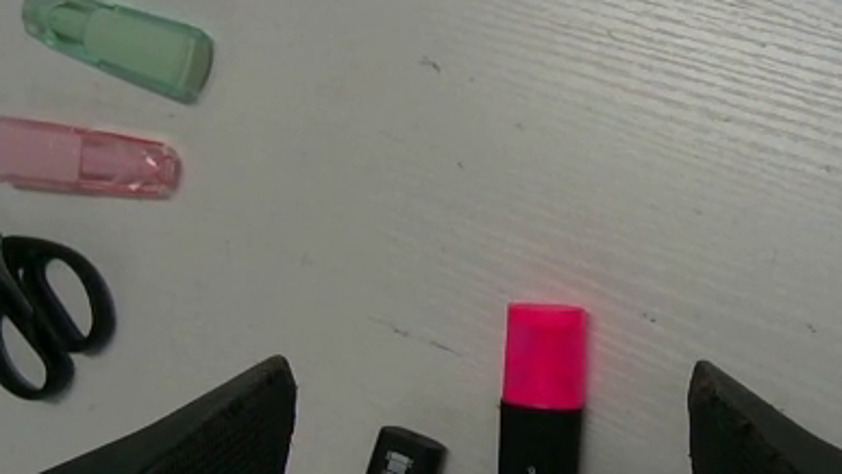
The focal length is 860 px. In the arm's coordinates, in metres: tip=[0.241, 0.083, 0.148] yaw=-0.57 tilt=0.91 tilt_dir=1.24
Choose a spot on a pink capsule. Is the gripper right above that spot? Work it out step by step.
Pink capsule: at (33, 155)
Where the gripper would land: (626, 328)
Offset right in the picture: about -0.233 m
Offset up in the picture: about 0.062 m
Picture right, in the arm's axes = (cos(yaw), sin(yaw)) = (cos(-0.57), sin(-0.57)) = (0.842, -0.540)
Picture up, in the arm's axes = (-sin(yaw), cos(yaw)) = (0.540, 0.842)
Move = offset right * picture right + offset up * picture up = -0.233 * (0.842, -0.540) + 0.062 * (0.540, 0.842) = (-0.163, 0.178) m
New position = tip + move = (0.241, 0.083) + (-0.163, 0.178) = (0.078, 0.261) m
Distance to move = sqrt((-0.163)^2 + 0.178^2) = 0.241 m
Lined up (within 0.02 m)? 0.241 >= 0.02, so no
